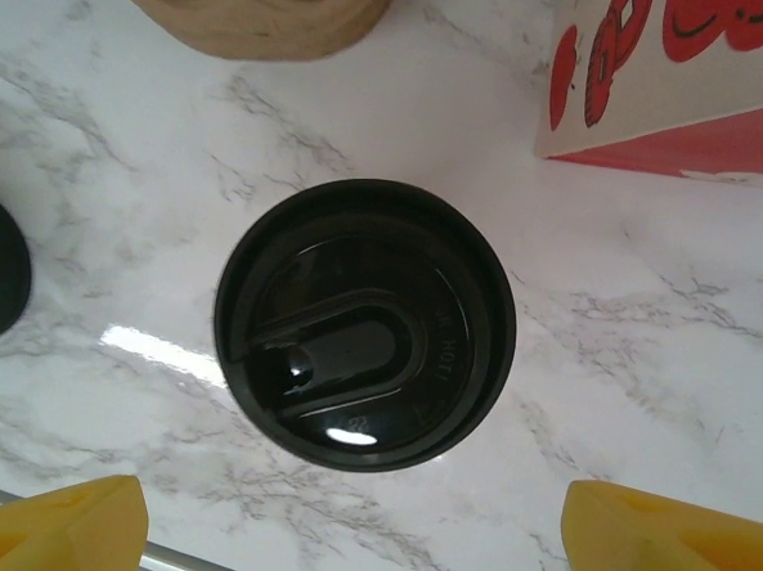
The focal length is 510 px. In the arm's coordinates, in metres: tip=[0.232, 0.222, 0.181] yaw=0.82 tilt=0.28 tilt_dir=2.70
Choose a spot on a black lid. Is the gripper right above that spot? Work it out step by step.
Black lid: pixel (364, 310)
Going straight down, the gripper lands at: (370, 409)
Offset right in the picture ≈ -0.001 m
Offset up in the picture ≈ 0.028 m
Picture right, in the arm's axes = (cos(yaw), sin(yaw)) = (cos(0.82), sin(0.82)) = (0.682, 0.731)
Picture up, in the arm's axes = (-sin(yaw), cos(yaw)) = (-0.731, 0.682)
Move = offset right × picture right + offset up × picture up = -0.001 × (0.682, 0.731) + 0.028 × (-0.731, 0.682) = (-0.021, 0.018) m
New position = tip + move = (0.232, 0.222) + (-0.021, 0.018) = (0.211, 0.240) m
Length of the move = √((-0.021)² + 0.018²) = 0.028 m
Lined up (within 0.02 m)? 0.028 ≥ 0.02, so no
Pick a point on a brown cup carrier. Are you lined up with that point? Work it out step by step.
Brown cup carrier: pixel (224, 26)
Going straight down, the gripper lands at: (370, 409)
Offset right in the picture ≈ -0.053 m
Offset up in the picture ≈ 0.119 m
Picture right, in the arm's axes = (cos(yaw), sin(yaw)) = (cos(0.82), sin(0.82)) = (0.682, 0.731)
Picture up, in the arm's axes = (-sin(yaw), cos(yaw)) = (-0.731, 0.682)
Move = offset right × picture right + offset up × picture up = -0.053 × (0.682, 0.731) + 0.119 × (-0.731, 0.682) = (-0.123, 0.042) m
New position = tip + move = (0.232, 0.222) + (-0.123, 0.042) = (0.109, 0.264) m
Length of the move = √((-0.123)² + 0.042²) = 0.130 m
Lined up (within 0.02 m)? 0.130 ≥ 0.02, so no
